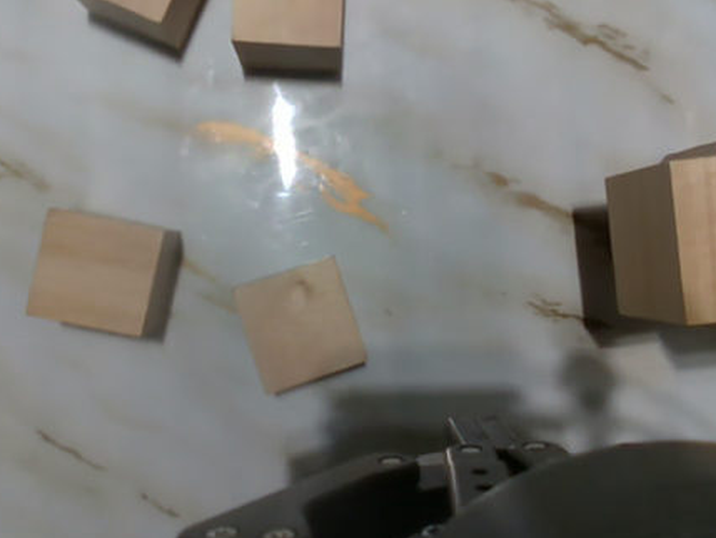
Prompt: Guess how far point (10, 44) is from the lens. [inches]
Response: 14.6 inches.

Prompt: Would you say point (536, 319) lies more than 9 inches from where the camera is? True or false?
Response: true

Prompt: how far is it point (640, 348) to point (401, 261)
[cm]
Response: 13.2 centimetres

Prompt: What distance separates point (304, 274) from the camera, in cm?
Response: Looks like 33.5 centimetres.

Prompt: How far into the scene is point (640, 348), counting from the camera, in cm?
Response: Roughly 39.5 centimetres from the viewpoint.

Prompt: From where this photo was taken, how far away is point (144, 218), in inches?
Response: Point (144, 218) sits about 14.9 inches away.

